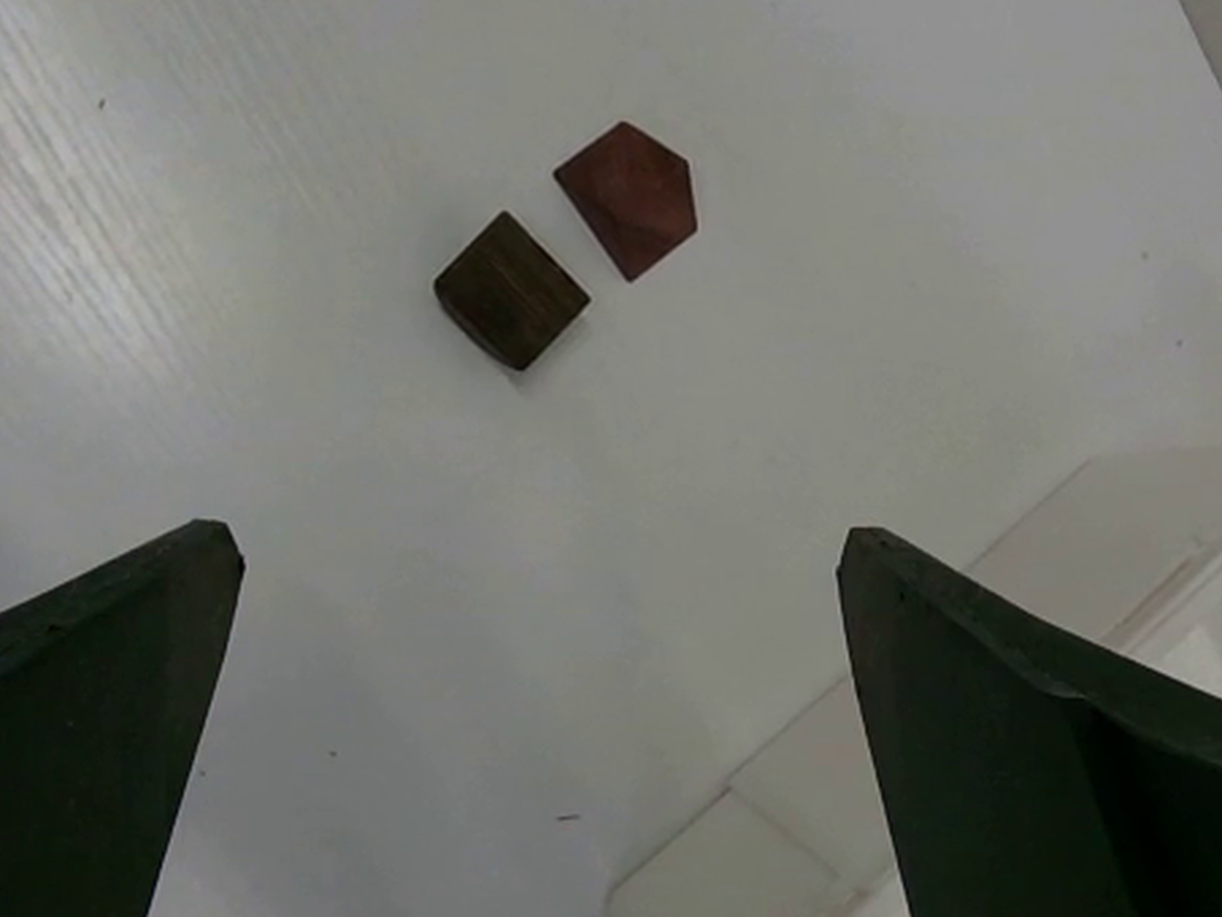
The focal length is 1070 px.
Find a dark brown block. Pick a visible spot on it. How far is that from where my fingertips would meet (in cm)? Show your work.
Where the fingertips would meet: pixel (533, 548), depth ≈ 14.9 cm
Dark brown block: pixel (506, 290), depth ≈ 29.5 cm
Ahead = object depth - fingertip depth = 29.5 - 14.9 = 14.6 cm
Right of the fingertips ≈ -1.3 cm
Down from the fingertips ≈ -5.3 cm
Straight-line distance = sqrt(ahead^2 + right^2 + down^2) = sqrt(14.6^2 + (-1.3)^2 + (-5.3)^2) = 15.6 cm
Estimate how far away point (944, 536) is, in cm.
36.1
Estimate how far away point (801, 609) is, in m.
0.343
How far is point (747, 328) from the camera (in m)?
0.337
